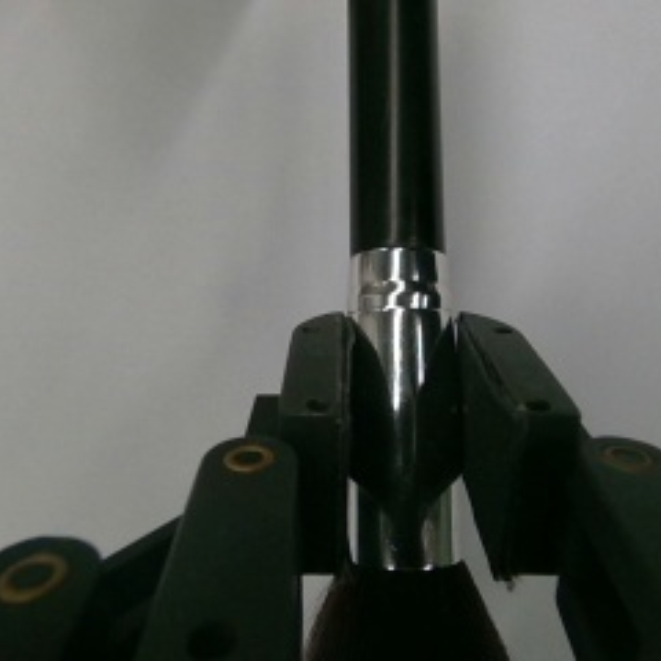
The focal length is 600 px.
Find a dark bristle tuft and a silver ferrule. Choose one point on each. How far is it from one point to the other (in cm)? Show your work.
Dark bristle tuft: at (397, 615), depth ≈ 7.8 cm
Silver ferrule: at (397, 307), depth ≈ 8.5 cm
Offset across the image ≈ 4.1 cm
Depth offset = 8.5 - 7.8 = 0.7 cm
Total distance = √(offset across the image² + depth offset²) = √(4.1² + 0.7²) = 4.2 cm
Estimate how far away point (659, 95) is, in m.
0.149
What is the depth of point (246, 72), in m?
0.166
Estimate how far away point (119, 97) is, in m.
0.170
